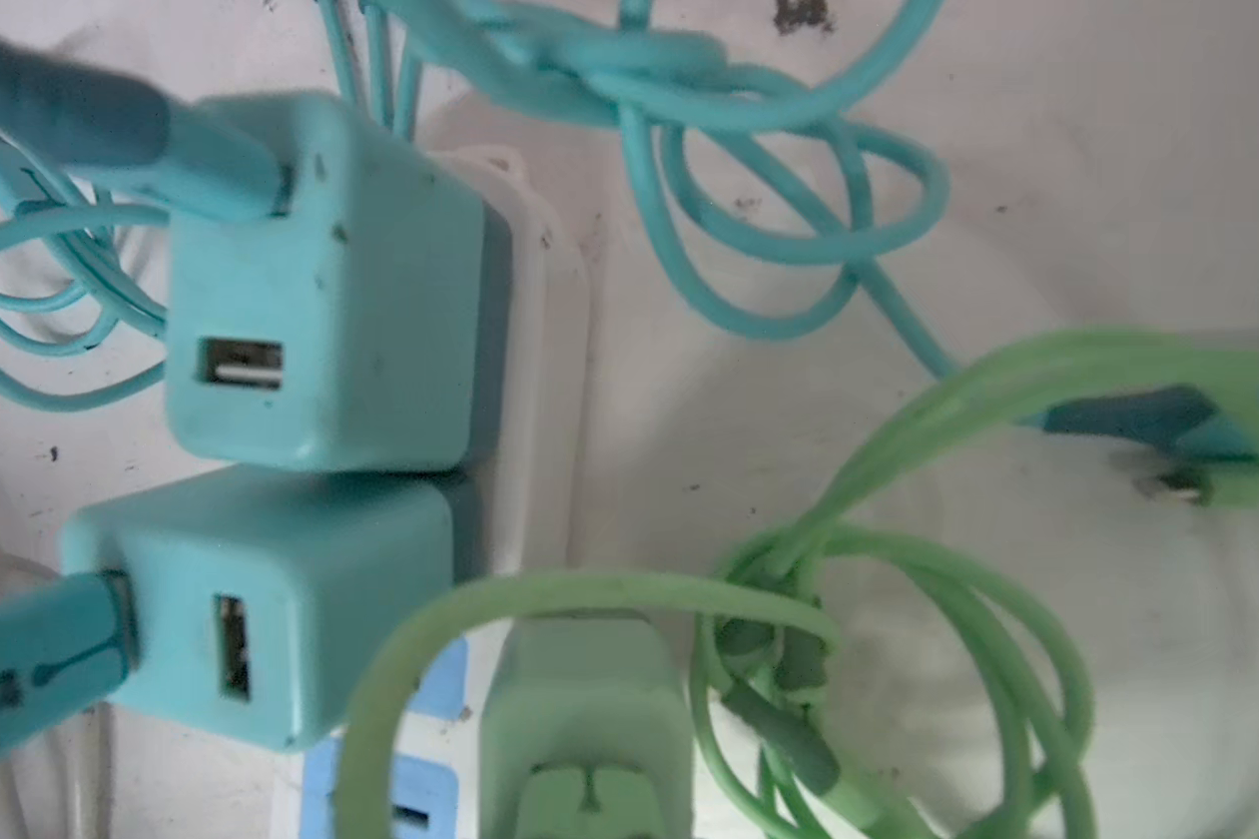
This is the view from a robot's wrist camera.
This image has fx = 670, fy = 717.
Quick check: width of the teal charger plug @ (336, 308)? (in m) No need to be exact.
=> roughly 0.05 m
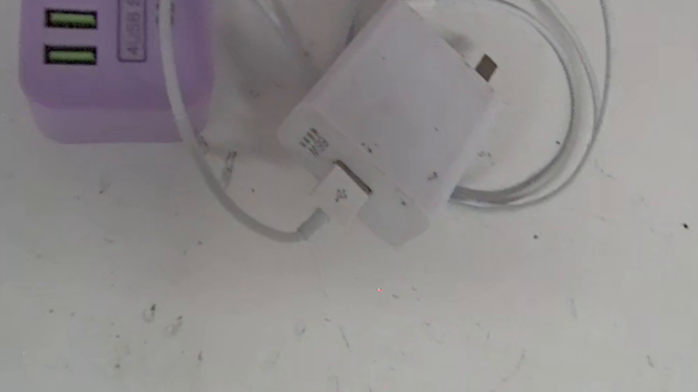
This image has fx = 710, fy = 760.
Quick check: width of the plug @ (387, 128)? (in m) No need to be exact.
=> roughly 0.05 m
